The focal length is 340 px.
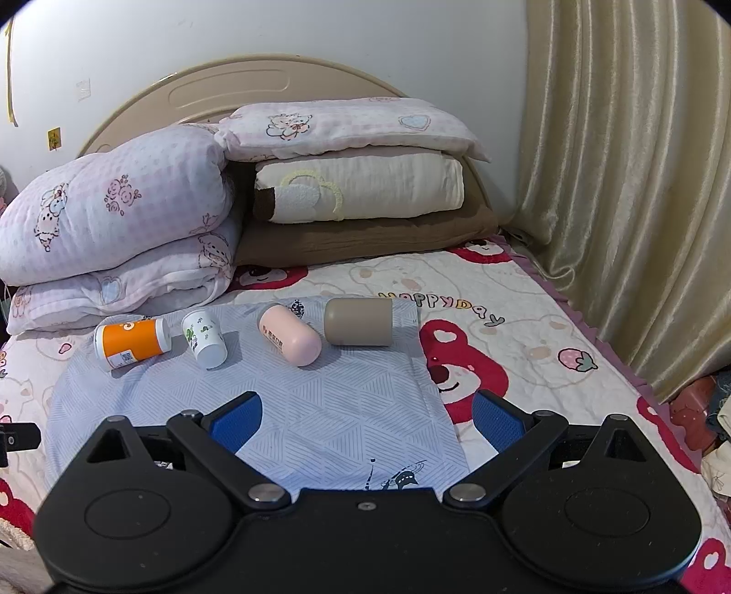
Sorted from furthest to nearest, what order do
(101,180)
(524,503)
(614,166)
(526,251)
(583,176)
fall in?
(526,251) → (583,176) → (614,166) → (101,180) → (524,503)

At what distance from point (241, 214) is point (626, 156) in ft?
3.377

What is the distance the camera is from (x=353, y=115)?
65.6cm

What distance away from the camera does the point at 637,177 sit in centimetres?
59.0

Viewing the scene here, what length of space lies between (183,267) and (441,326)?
506 millimetres

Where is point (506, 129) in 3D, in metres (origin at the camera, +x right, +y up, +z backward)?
(0.552, 0.741, -1.103)

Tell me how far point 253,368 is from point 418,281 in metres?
0.399

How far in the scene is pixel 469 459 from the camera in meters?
0.396

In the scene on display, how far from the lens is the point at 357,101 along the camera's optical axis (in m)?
0.772

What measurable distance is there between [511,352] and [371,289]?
31.0 cm

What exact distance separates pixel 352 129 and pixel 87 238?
1.931ft

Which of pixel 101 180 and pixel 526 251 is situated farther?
pixel 526 251

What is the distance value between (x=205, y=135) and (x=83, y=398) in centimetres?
53.9

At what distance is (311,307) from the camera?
2.048 ft

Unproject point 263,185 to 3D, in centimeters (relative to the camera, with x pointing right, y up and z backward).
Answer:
(-21.0, 27.6, -64.2)

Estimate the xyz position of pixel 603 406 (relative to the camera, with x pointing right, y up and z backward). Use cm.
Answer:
(38.4, -14.1, -43.9)

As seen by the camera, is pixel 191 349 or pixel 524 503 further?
pixel 191 349

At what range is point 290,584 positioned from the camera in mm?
37

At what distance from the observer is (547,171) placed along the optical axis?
1.003 m

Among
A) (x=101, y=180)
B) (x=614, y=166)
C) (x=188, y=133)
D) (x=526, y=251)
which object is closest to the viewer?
(x=101, y=180)

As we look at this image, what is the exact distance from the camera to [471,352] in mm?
565

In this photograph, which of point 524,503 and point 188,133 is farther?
point 188,133

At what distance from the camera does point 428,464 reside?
37.9cm
